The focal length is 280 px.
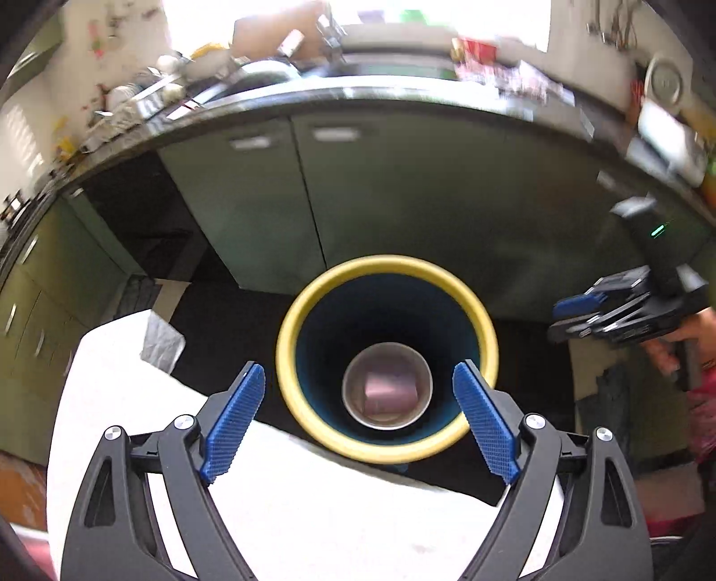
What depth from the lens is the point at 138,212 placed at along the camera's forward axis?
0.740 meters

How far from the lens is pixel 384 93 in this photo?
0.383m

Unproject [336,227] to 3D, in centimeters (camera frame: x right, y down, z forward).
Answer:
(-4.9, -17.4, 69.3)

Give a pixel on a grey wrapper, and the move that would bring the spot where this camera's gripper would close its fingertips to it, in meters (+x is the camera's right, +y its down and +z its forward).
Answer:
(160, 342), offset (-0.354, 0.052, 0.276)

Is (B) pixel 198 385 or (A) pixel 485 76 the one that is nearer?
(A) pixel 485 76

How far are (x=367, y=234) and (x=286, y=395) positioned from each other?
51.7 cm

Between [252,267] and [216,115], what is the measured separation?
22.74 inches

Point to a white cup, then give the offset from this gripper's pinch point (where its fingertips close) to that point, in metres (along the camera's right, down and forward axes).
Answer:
(387, 391), offset (0.050, 0.116, 0.279)

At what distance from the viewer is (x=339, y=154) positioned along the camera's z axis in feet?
1.657

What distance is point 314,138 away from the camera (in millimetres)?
476

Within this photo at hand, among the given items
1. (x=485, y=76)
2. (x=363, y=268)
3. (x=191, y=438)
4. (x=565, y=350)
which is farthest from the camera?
(x=565, y=350)

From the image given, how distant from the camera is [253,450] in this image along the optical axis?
7.46 inches

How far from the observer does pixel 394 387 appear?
16.26 inches

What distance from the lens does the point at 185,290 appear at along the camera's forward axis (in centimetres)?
116.9

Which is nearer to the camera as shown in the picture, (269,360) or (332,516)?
(332,516)

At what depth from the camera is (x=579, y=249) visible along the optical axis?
1.817 feet

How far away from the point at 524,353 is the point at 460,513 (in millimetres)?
892

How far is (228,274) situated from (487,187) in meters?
0.953

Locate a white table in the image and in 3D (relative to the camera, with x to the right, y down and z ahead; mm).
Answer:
[286, 504], at (-54, 164, 164)

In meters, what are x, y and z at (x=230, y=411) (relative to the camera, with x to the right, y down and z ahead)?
(-0.042, 0.039, 0.080)
